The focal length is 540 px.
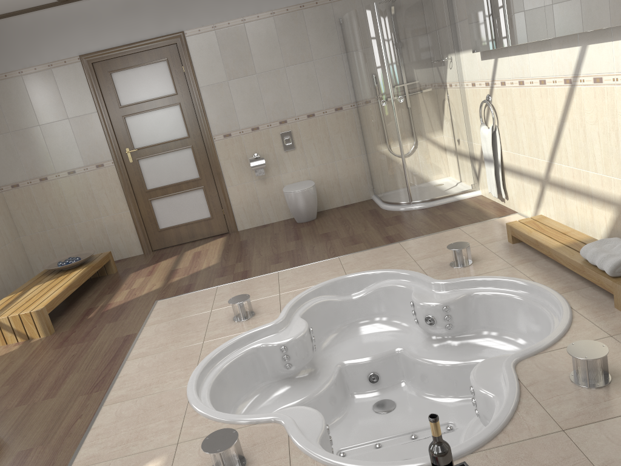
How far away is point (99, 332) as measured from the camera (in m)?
3.93

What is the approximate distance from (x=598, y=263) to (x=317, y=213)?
3.48 metres

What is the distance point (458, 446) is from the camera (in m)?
1.94

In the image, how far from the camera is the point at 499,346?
324 centimetres

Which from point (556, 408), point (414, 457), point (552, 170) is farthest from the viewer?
point (552, 170)

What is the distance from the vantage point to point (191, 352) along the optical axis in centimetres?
324

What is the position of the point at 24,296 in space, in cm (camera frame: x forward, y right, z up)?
(451, -240, -53)

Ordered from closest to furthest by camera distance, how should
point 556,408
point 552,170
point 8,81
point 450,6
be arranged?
point 556,408 → point 552,170 → point 450,6 → point 8,81

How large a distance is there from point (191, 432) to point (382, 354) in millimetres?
1482

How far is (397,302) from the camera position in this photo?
12.2 feet

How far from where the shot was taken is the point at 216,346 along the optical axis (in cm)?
326

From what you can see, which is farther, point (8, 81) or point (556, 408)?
point (8, 81)

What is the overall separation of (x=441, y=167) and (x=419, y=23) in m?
1.29

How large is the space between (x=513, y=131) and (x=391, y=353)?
195 cm

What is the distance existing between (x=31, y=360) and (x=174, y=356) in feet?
3.95

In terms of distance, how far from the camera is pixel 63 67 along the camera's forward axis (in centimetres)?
539

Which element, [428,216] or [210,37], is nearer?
[428,216]

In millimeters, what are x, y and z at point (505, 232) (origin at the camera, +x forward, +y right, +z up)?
(4011, 1454, 7)

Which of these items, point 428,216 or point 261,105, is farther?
point 261,105

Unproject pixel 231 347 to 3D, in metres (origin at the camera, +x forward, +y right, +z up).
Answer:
(3.21, -0.47, -0.69)

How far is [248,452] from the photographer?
2209 mm

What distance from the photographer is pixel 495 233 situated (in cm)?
403

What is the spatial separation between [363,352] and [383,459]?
0.79 meters
